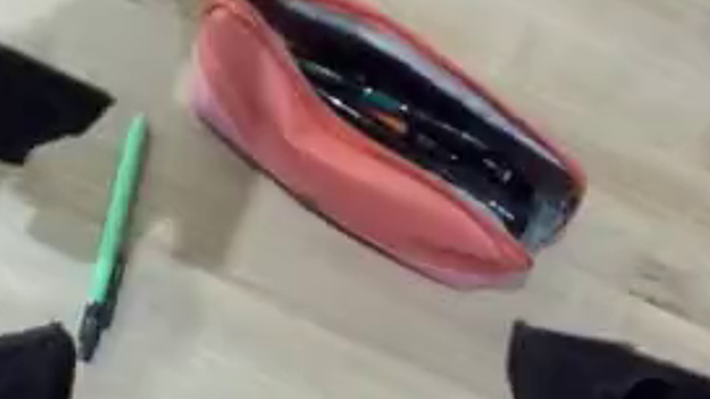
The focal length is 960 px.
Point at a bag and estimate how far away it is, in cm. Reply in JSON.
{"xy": [330, 95], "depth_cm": 50.0}
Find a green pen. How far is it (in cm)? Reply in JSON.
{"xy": [108, 267], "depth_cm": 53.9}
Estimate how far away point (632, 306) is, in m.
0.56
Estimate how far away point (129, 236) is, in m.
0.55
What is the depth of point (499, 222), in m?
0.48
